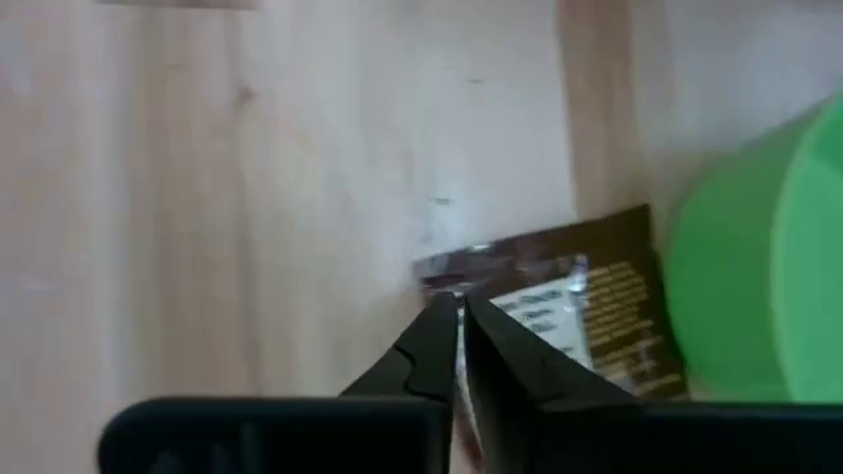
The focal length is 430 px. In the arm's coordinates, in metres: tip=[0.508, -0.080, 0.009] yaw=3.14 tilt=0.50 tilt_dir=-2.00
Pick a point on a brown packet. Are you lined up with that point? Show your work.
Brown packet: at (593, 310)
Where the gripper would land: (445, 307)
Offset right in the picture ≈ 0.047 m
Offset up in the picture ≈ -0.001 m
Picture right, in the arm's axes = (cos(yaw), sin(yaw)) = (cos(3.14), sin(3.14)) = (-1.000, 0.002)
Picture up, in the arm's axes = (-sin(yaw), cos(yaw)) = (-0.002, -1.000)
Move = offset right × picture right + offset up × picture up = 0.047 × (-1.000, 0.002) + (-0.001) × (-0.002, -1.000) = (-0.047, 0.001) m
New position = tip + move = (0.508, -0.080) + (-0.047, 0.001) = (0.461, -0.079) m
Distance to move = √((-0.047)² + 0.001²) = 0.047 m
Lined up (within 0.02 m)? 0.047 ≥ 0.02, so no
